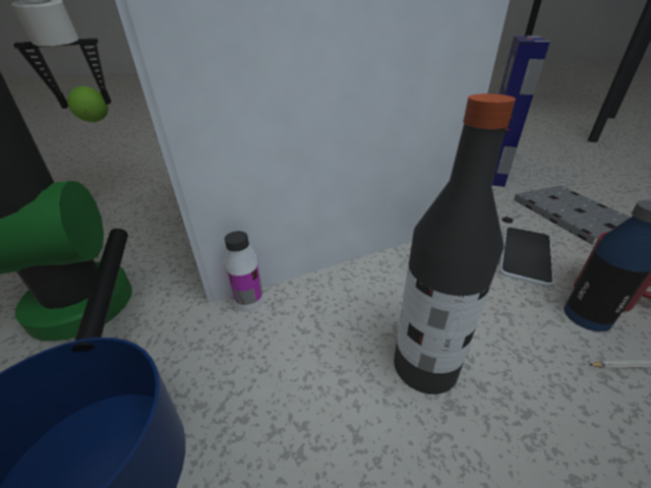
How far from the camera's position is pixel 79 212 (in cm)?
41.9

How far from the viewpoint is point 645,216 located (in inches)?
14.02

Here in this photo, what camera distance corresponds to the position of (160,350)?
425 mm

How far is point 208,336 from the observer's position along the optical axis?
1.451ft

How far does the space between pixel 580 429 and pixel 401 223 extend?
0.355 metres

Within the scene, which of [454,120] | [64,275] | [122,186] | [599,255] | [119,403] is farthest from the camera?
[122,186]

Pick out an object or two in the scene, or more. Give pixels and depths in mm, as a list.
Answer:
- box [523,94]: 687 mm
- phone [527,256]: 557 mm
- bottle [454,256]: 263 mm
- book [572,211]: 662 mm

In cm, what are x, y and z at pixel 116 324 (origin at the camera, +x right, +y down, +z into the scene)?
(-29.4, 11.4, 46.2)

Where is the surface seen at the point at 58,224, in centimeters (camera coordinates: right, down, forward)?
(-30.5, -2.3, 37.5)

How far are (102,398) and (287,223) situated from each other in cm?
30.0

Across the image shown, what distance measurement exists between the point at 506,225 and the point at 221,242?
0.545 metres

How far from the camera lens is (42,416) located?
1.083ft

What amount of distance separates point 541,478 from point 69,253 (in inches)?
21.73

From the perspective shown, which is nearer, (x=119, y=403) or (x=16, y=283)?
(x=119, y=403)

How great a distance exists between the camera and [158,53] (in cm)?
31.6

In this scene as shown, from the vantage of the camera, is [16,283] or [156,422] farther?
[16,283]

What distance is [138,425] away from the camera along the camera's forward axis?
0.342 meters

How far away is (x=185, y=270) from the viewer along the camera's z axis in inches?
21.99
